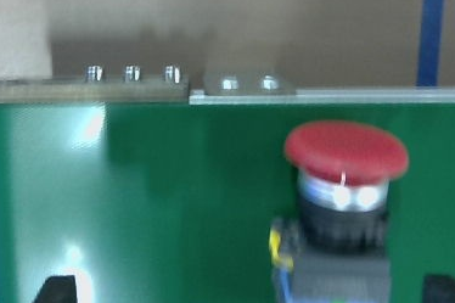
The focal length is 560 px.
Input: Within 0.02 m, is the end effector aimed at the red button? True or false?
Output: False.
Input: How much more forward travel do the fingers need to be level with the red button in meters?
Output: 0.043 m.
